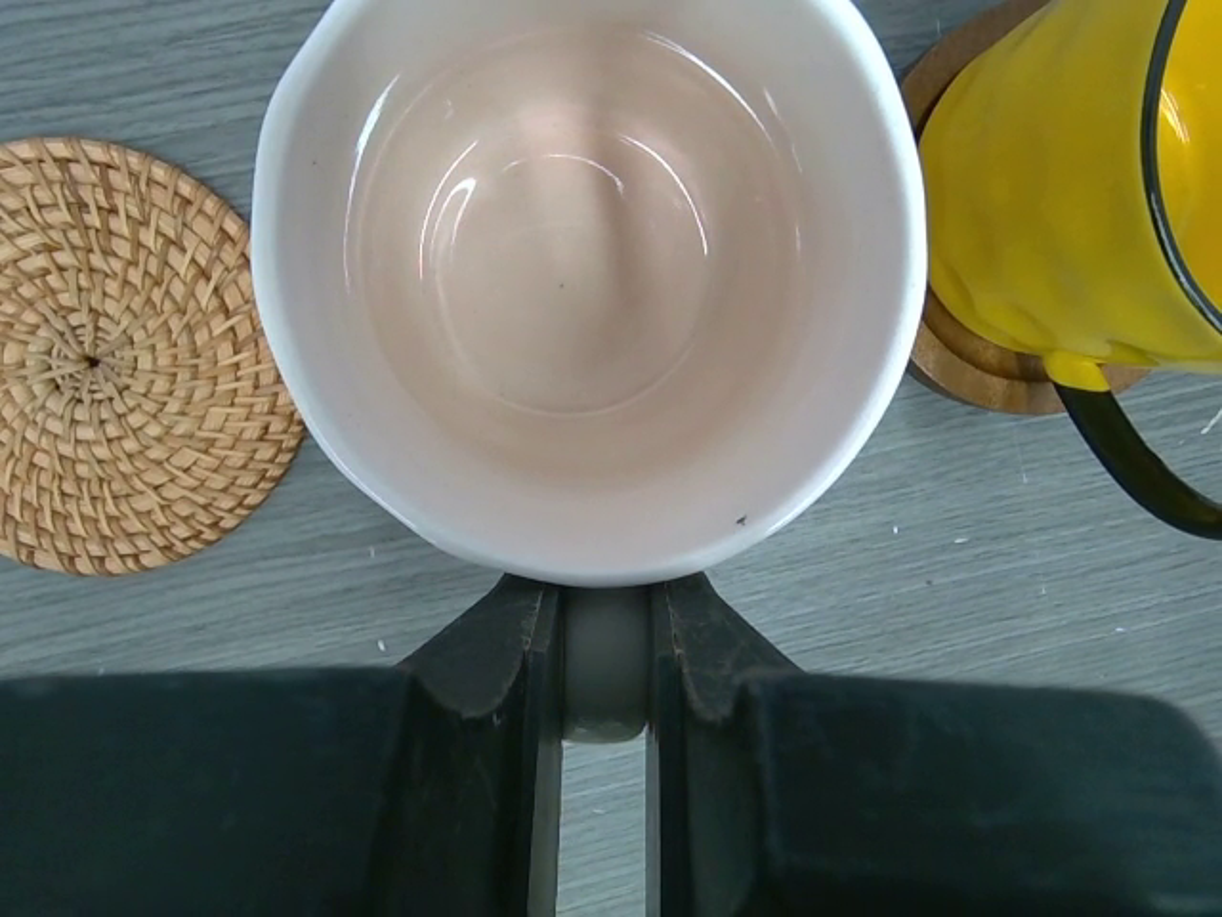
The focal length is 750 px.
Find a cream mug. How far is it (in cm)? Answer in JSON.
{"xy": [587, 253], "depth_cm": 13.1}
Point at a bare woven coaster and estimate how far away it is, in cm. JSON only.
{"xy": [149, 425], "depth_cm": 18.8}
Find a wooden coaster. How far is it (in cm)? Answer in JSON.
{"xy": [961, 363], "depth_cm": 20.4}
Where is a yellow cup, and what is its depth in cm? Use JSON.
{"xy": [1072, 151], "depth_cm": 12.9}
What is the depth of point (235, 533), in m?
0.199
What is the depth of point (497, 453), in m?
0.119
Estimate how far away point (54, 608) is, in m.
0.196
